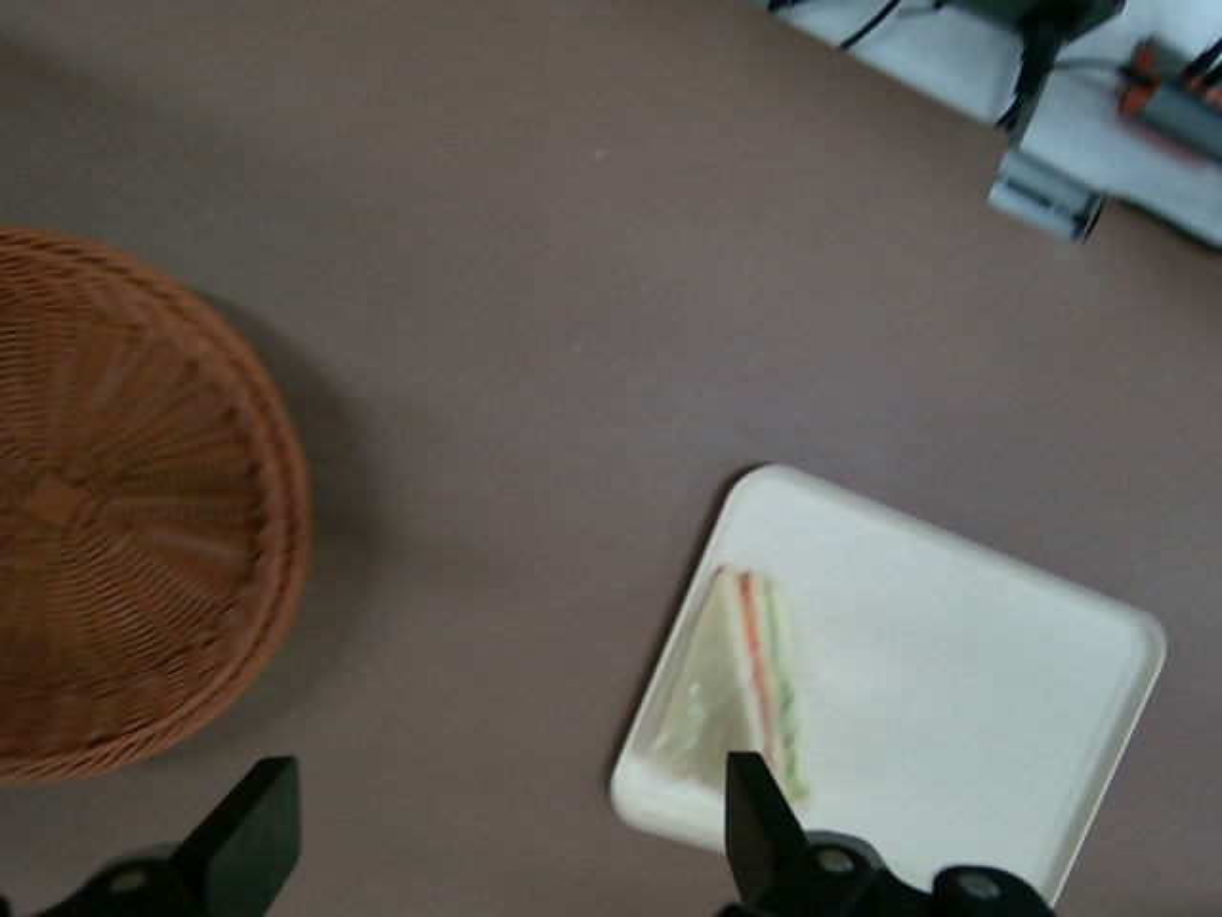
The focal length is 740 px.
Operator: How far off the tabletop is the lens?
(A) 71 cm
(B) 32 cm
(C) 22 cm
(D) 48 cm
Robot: (D) 48 cm
